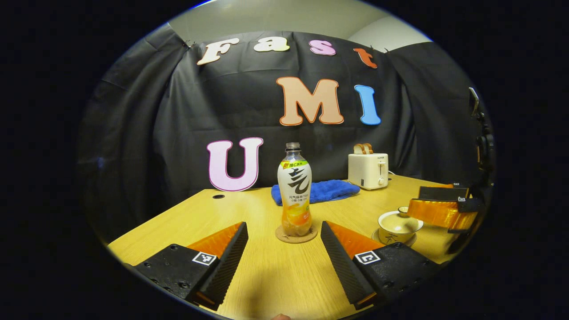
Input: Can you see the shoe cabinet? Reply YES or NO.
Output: NO
